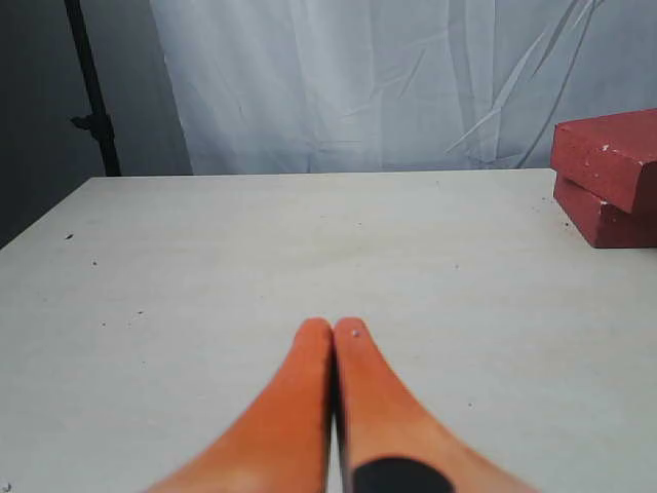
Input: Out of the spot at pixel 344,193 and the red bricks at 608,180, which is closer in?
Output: red bricks at 608,180
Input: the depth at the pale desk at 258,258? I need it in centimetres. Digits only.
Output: 51.5
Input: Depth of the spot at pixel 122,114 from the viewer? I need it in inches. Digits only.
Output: 29.0
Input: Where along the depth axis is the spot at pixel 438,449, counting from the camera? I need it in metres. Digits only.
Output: 0.067
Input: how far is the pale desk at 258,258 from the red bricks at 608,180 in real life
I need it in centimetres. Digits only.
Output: 34.2
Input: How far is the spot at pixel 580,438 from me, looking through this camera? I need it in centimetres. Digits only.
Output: 31.3
